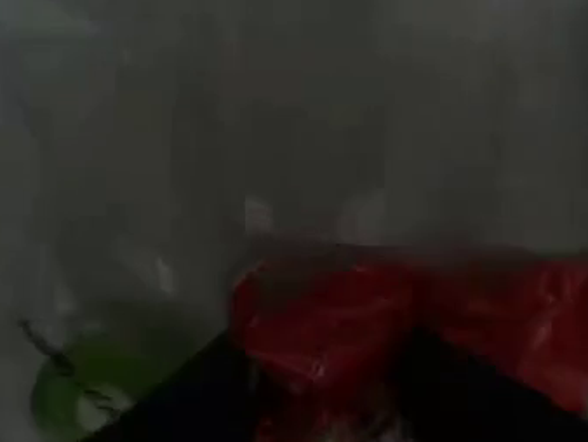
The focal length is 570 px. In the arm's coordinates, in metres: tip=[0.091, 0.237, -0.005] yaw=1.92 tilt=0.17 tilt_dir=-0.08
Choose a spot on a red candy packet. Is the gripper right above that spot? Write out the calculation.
Red candy packet: pixel (329, 408)
Spot straight below the gripper: (330, 349)
Offset right in the picture ≈ 0.000 m
Offset up in the picture ≈ 0.002 m
Picture right, in the arm's axes = (cos(yaw), sin(yaw)) = (cos(1.92), sin(1.92)) = (-0.342, 0.940)
Picture up, in the arm's axes = (-sin(yaw), cos(yaw)) = (-0.940, -0.342)
Move = offset right * picture right + offset up * picture up = 0.000 * (-0.342, 0.940) + 0.002 * (-0.940, -0.342) = (-0.002, -0.001) m
Goal = tip + move = (0.091, 0.237) + (-0.002, -0.001) = (0.089, 0.236) m
Length of the move = sqrt((-0.002)^2 + (-0.001)^2) = 0.002 m
Lined up (within 0.02 m)? 0.002 < 0.02, so yes
